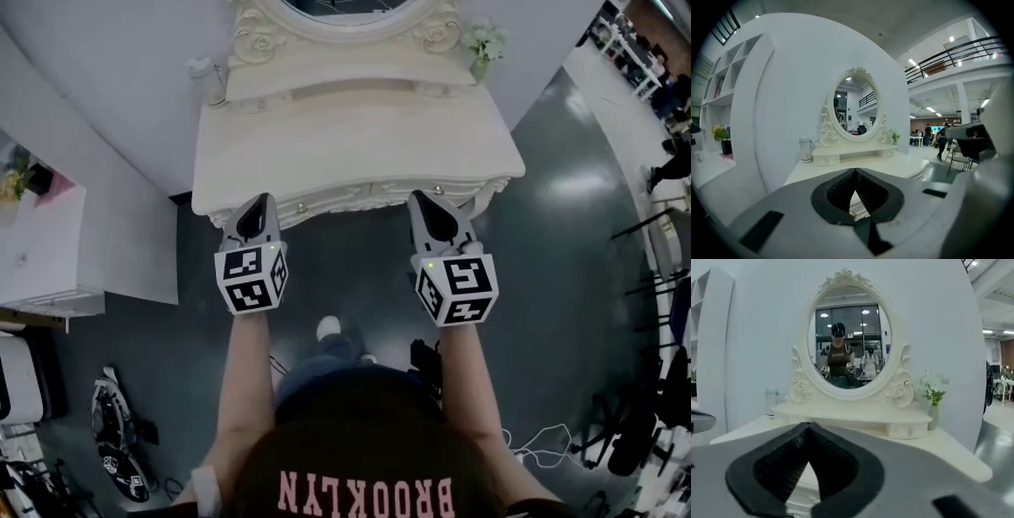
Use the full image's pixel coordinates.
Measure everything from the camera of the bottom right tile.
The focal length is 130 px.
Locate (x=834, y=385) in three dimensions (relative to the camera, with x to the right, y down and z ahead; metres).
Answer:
(-0.091, -0.013, 0.703)

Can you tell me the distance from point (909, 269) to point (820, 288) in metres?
0.55

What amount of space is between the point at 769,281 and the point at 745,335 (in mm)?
457

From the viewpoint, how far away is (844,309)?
25.40 inches

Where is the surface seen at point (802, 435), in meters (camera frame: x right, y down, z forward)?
(-0.036, 0.038, 0.096)

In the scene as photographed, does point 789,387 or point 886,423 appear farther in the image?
point 789,387

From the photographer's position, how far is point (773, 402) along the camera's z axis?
0.64 meters

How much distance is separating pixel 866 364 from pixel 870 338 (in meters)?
0.14

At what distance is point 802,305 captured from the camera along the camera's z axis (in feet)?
2.05

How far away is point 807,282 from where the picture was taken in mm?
598

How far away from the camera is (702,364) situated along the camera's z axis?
505 mm

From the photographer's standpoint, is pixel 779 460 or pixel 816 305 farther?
pixel 816 305

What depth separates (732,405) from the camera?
755mm

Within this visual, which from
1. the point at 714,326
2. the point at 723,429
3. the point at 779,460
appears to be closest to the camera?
the point at 779,460

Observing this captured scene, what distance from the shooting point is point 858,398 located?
2.239 ft

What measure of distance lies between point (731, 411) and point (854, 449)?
118.0 centimetres

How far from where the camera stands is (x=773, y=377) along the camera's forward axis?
706mm
